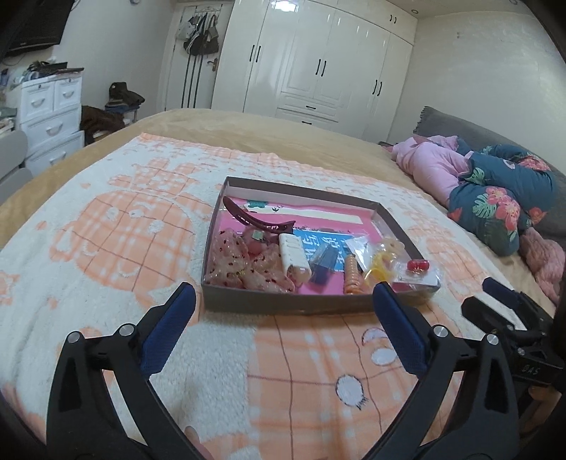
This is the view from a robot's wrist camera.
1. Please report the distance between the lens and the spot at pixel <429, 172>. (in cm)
About 77.1 centimeters.
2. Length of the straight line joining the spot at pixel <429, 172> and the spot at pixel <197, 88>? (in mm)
Just about 3009 millimeters.
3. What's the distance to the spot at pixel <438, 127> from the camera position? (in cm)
It's about 149.9 centimeters away.
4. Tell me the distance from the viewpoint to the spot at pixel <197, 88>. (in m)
Roughly 2.451 meters.
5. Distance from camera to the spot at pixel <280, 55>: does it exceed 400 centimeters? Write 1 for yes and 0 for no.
0
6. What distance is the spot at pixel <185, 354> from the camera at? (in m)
About 0.141 meters from the camera.
